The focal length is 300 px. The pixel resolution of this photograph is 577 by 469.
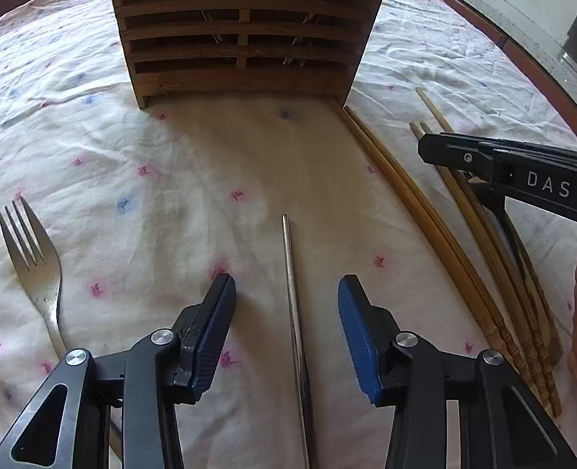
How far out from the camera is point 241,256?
13.5 centimetres

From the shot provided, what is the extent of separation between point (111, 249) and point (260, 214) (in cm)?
7.4

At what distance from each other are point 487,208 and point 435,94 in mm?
117

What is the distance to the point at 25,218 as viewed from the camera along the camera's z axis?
0.364 feet

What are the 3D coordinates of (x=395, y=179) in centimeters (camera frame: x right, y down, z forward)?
(6.2, -3.1, 16.6)

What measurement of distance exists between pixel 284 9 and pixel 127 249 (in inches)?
5.66

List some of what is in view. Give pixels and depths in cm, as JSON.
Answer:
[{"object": "tall utensil holder", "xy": [249, 12], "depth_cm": 12.4}, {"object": "thin steel chopstick", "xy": [293, 301], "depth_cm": 12.9}, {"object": "silver fork", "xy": [32, 261], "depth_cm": 11.1}, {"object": "white flower-print cloth", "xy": [112, 158], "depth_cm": 14.6}]

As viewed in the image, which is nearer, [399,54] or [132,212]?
[132,212]

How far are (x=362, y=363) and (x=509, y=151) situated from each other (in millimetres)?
124

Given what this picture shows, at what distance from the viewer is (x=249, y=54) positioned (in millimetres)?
148

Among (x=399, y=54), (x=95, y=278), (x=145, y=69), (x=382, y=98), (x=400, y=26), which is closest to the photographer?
(x=95, y=278)

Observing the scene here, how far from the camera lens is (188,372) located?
7.3cm

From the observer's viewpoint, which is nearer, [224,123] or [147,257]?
[147,257]

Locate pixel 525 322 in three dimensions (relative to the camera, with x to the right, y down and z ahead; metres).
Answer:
(0.142, 0.057, 0.135)

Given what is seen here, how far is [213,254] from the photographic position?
0.133 metres

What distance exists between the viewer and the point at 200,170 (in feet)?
0.495

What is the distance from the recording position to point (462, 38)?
316mm

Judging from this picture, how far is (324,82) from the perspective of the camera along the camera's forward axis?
0.571 ft
